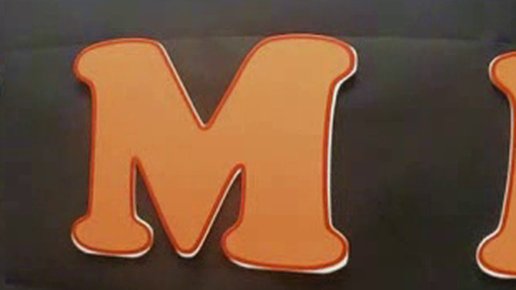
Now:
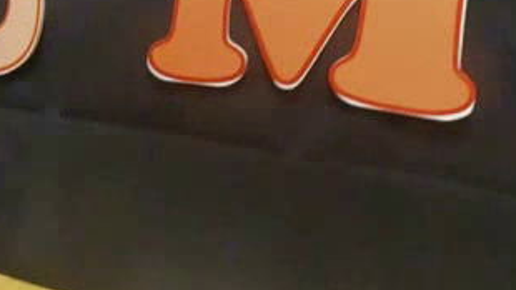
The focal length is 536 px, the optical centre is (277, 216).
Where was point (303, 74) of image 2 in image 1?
[200, 243]
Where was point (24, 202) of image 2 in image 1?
out of view
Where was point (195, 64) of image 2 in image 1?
[110, 238]
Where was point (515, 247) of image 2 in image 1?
out of view
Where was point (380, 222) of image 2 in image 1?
out of view
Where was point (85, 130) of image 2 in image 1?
out of view
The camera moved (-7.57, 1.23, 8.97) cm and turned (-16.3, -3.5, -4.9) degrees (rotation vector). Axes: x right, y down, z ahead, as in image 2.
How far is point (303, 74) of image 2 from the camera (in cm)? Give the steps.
Same point in image 1: (200, 243)
Lens distortion: too large to triangulate
Depth ~ 53.8 cm
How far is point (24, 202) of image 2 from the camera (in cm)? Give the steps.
Same point in image 1: out of view, so can't triangulate
Depth ~ 72.2 cm
